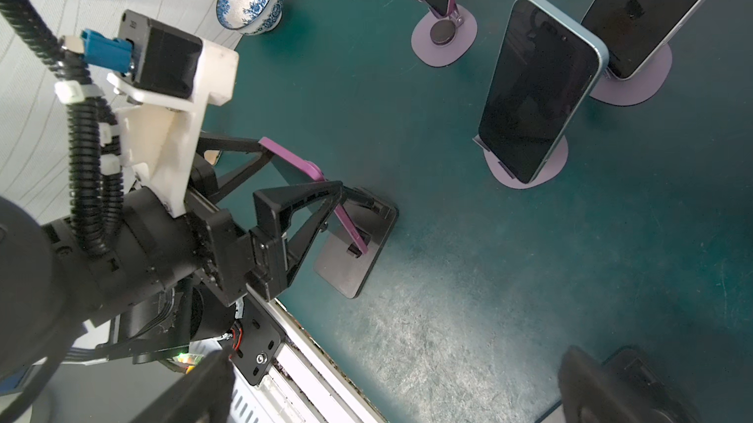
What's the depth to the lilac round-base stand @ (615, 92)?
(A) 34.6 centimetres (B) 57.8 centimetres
A
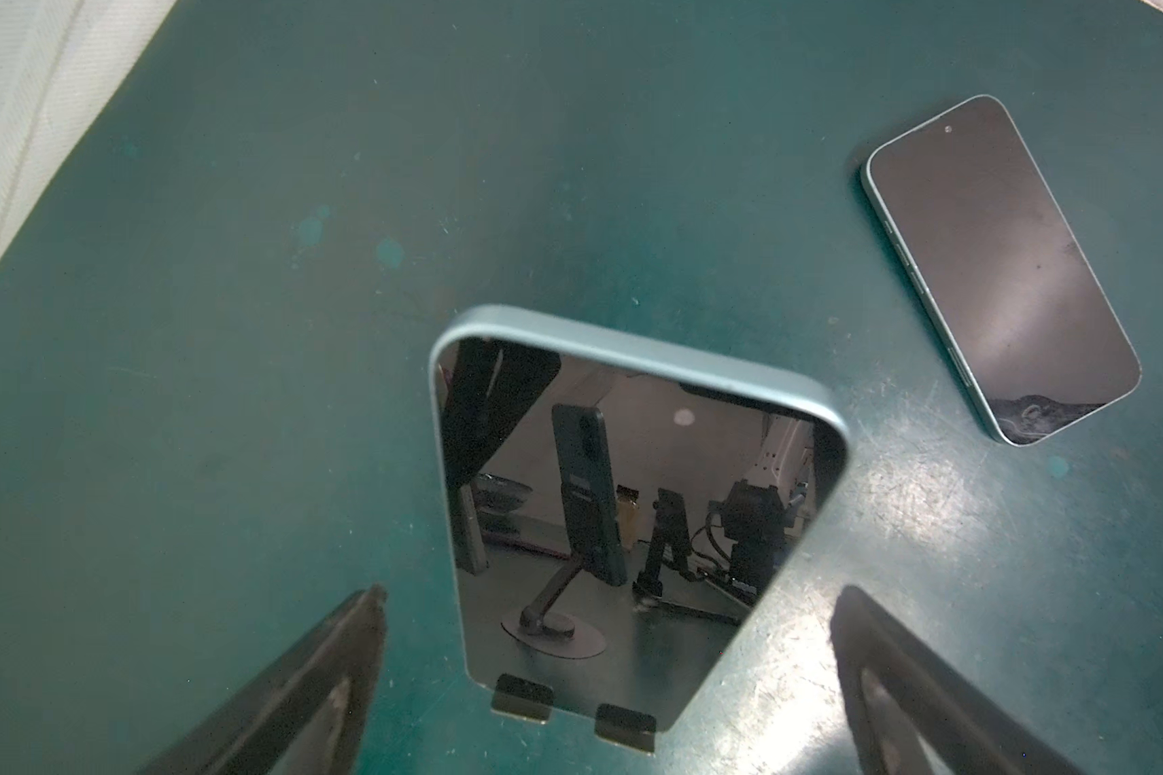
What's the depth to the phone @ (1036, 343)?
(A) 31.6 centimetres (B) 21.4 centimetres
B
